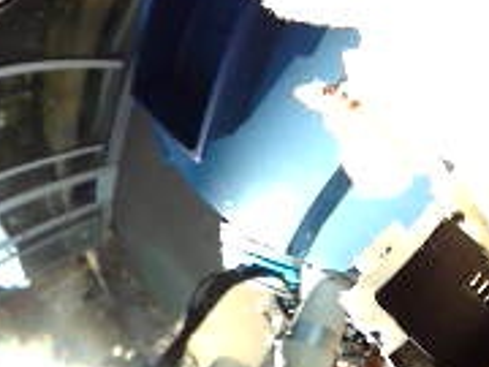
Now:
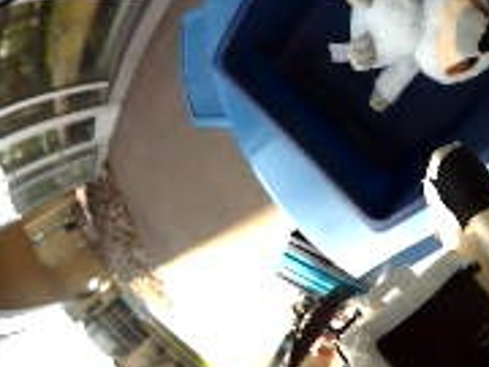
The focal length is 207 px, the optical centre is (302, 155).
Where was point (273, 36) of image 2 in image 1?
[160, 74]
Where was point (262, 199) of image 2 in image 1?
hidden
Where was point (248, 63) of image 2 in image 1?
[150, 92]
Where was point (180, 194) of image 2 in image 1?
[180, 242]
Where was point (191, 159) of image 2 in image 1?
[183, 205]
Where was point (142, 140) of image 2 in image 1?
[140, 196]
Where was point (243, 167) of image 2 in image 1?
hidden
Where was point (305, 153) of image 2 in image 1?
[162, 124]
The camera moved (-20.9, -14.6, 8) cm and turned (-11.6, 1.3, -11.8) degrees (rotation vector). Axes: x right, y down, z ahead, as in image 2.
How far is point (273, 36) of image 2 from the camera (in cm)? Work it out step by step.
In image 1: (160, 74)
Lens distortion: too large to triangulate
Estimated depth ≈ 20.9 cm
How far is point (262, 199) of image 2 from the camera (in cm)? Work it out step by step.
In image 1: hidden, so can't triangulate
Estimated depth ≈ 135.8 cm
